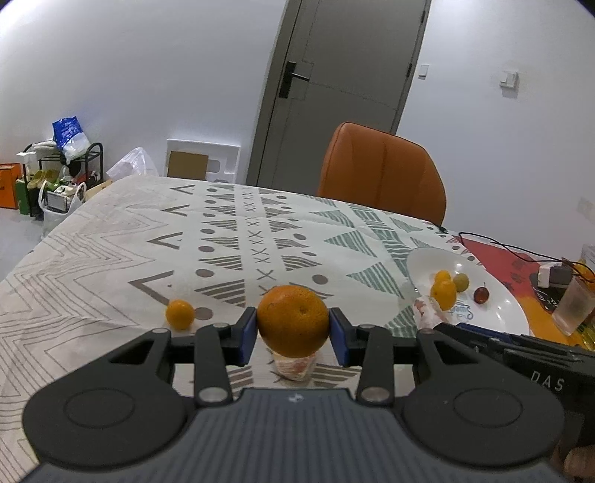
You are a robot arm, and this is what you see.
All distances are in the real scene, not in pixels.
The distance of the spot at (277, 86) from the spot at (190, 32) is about 64.0 cm.
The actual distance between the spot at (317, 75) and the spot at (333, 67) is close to 11.4 cm.
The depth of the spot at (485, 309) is 32.5 cm.
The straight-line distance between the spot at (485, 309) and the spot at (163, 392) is 41.4 cm.
